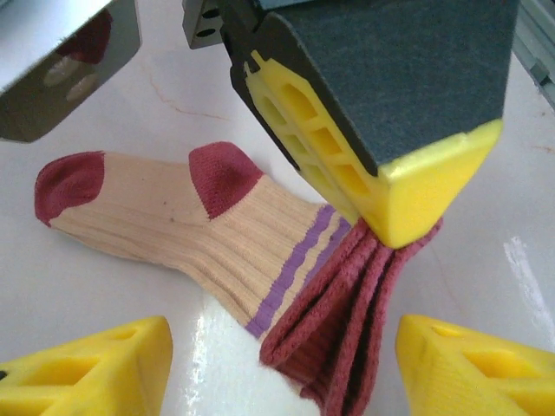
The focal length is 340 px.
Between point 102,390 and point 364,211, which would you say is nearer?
point 102,390

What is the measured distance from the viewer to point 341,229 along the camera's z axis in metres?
0.190

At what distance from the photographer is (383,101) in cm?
6.8

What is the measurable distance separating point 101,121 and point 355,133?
0.339 m

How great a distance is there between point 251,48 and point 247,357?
0.483ft

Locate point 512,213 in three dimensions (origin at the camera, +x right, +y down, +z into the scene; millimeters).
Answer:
(121, 3, 175)

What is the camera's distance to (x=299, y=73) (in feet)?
0.225

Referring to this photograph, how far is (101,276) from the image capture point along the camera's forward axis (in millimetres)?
228

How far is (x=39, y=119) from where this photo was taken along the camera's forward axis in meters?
0.078

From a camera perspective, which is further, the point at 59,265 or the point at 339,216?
the point at 59,265

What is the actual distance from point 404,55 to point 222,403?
167 mm

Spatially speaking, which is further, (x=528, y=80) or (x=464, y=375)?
(x=528, y=80)

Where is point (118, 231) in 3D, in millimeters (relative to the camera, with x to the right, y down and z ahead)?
(-115, 18, 245)

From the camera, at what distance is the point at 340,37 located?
2.47 inches

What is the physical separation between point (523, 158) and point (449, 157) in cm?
15.4

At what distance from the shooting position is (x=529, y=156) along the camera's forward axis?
0.190 m

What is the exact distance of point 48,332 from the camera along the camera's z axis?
0.215 metres

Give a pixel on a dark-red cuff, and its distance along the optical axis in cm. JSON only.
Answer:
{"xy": [347, 328], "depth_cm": 9.9}

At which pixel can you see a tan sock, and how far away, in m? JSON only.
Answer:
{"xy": [190, 225], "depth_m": 0.231}
